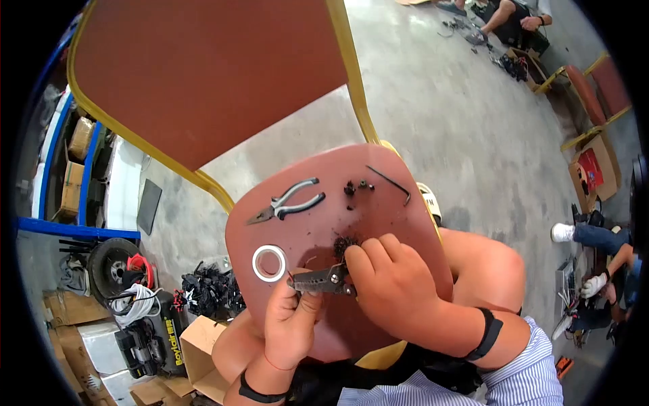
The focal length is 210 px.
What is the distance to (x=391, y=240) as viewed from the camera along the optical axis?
8.74 inches

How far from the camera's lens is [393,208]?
33.9cm

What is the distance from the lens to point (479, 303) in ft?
0.755

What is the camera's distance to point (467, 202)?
71.9 centimetres

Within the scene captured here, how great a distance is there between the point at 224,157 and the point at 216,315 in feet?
2.538

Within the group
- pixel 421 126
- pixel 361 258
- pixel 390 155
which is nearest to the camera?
pixel 361 258

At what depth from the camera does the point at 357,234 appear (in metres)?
0.343

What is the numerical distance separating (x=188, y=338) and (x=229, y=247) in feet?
1.828

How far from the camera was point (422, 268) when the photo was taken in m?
0.205

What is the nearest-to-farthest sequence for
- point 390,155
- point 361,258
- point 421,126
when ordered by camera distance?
point 361,258 → point 390,155 → point 421,126

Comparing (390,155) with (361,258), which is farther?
(390,155)

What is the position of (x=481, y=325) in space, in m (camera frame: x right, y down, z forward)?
(0.180, 0.141, 0.167)

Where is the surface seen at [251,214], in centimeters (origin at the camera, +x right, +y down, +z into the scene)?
(-14.7, 1.6, 37.0)

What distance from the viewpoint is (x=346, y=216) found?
0.350m

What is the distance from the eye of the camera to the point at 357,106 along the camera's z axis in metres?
0.381

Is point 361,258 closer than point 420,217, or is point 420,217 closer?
point 361,258

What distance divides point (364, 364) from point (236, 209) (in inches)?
21.31

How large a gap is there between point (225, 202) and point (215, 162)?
2.020ft

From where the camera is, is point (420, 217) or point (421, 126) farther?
point (421, 126)

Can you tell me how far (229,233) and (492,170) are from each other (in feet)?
3.299

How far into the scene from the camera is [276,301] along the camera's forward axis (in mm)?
214

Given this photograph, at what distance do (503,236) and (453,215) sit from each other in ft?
0.968

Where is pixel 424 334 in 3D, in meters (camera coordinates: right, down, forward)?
(0.104, 0.140, 0.179)
